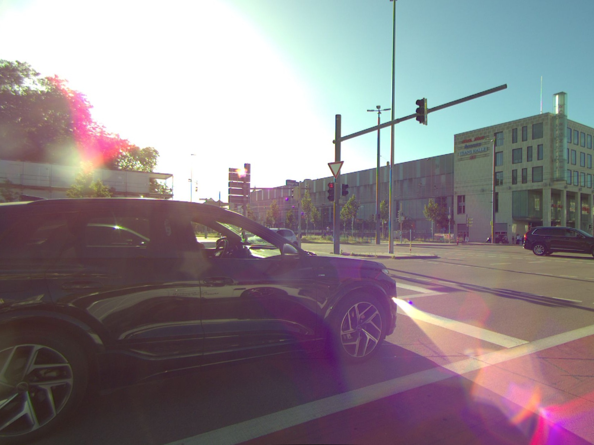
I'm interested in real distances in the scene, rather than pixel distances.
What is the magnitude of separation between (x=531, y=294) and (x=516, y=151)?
65.3 metres

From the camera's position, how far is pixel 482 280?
968 cm

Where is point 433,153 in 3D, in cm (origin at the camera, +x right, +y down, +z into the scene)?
(2922, -1416, 7636)

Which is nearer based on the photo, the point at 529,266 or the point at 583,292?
the point at 583,292

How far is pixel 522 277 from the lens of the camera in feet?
33.5

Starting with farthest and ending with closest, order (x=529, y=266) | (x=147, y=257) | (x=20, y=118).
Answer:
(x=20, y=118), (x=529, y=266), (x=147, y=257)

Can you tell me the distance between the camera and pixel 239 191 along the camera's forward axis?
33393 millimetres

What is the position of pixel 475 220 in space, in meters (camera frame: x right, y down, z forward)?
(34.07, -0.30, 67.89)

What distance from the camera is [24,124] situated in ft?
158

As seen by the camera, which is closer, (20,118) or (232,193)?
(232,193)

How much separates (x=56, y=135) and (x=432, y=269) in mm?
58018

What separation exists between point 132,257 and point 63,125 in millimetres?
55180

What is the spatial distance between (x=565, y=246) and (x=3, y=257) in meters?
25.2

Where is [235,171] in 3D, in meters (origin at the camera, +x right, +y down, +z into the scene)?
(-5.48, -4.37, 33.24)

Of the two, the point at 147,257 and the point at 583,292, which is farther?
the point at 583,292

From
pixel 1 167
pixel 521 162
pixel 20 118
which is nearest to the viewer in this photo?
pixel 1 167

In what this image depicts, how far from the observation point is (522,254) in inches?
769

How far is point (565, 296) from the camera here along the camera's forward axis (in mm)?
7569

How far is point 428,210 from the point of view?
2078 inches

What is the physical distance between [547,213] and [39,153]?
7448 cm

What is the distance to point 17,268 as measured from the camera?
2.67 meters

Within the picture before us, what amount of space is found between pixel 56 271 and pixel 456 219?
76.5 m

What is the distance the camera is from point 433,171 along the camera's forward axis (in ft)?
251
